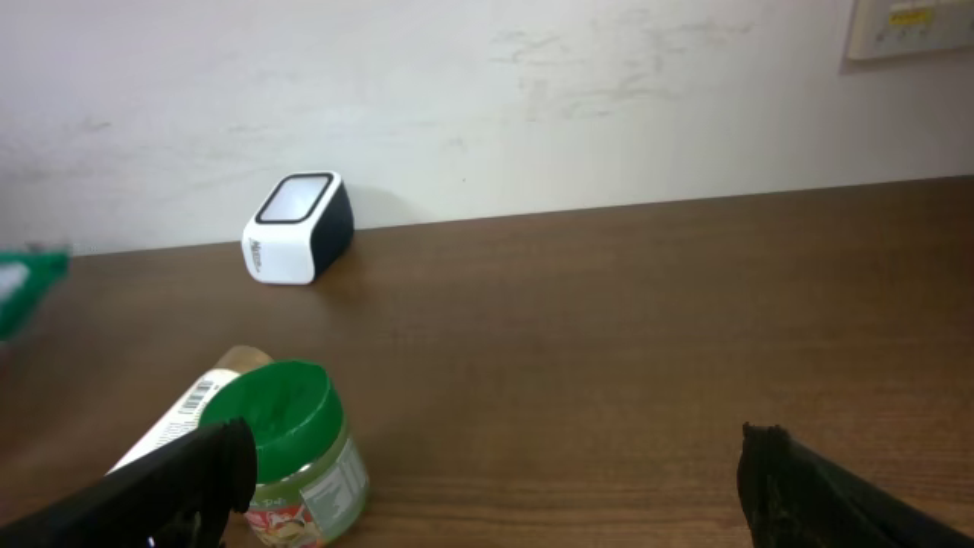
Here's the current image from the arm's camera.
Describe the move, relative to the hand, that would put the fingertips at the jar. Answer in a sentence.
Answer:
In the tool frame, the jar is offset from the fingertips by 0.084 m to the left, 0.122 m down and 0.106 m forward.
